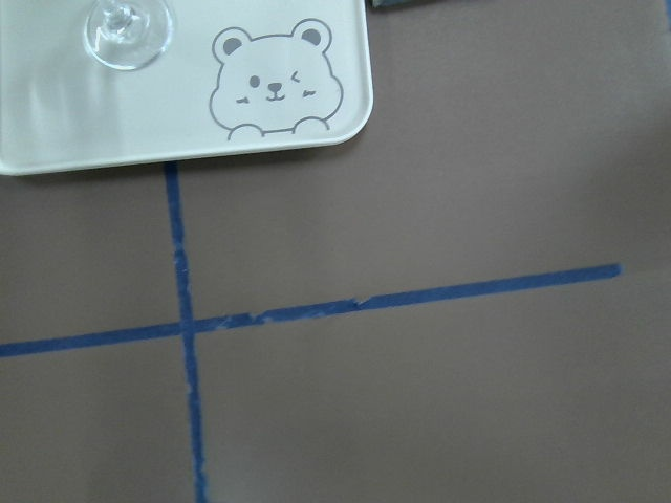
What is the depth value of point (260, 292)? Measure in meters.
0.364 meters
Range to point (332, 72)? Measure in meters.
0.375 meters
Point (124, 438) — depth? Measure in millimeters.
359 millimeters
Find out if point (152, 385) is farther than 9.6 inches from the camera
yep
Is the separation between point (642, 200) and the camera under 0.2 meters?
nope
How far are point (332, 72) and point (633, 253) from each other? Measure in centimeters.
26.3 centimeters
